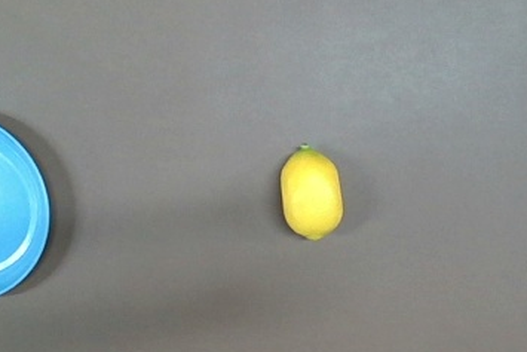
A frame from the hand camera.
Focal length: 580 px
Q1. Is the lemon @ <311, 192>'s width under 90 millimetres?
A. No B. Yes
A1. B

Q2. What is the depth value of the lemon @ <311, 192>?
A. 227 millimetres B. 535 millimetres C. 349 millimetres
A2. B

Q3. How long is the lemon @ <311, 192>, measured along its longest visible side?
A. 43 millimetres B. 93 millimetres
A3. B

